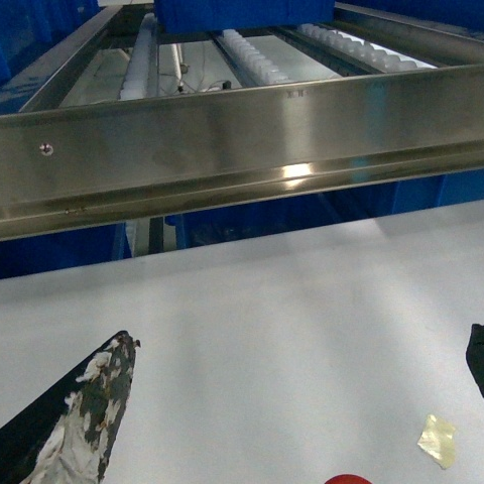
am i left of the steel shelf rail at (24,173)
Nope

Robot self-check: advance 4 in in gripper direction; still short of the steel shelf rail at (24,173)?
Yep

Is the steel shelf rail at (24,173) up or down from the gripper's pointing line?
Down

